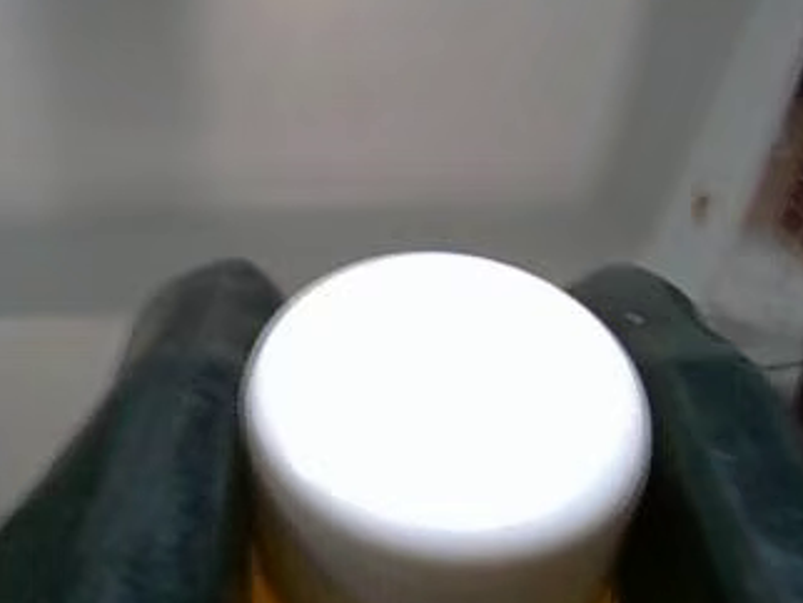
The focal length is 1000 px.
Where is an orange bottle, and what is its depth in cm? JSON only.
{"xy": [445, 419], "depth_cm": 6.6}
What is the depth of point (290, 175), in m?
0.430
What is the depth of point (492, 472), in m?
0.063
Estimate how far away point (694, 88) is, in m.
0.394
